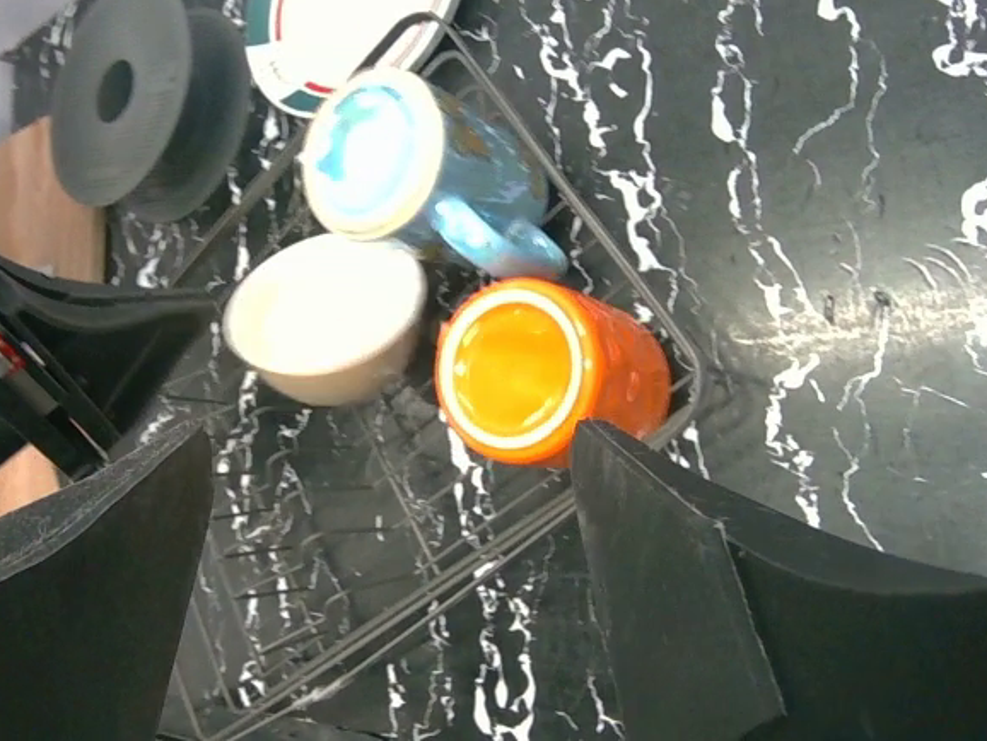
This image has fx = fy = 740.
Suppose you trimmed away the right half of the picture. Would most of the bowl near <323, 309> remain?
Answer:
yes
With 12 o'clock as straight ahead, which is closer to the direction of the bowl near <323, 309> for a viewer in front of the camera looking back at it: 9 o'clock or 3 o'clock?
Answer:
3 o'clock
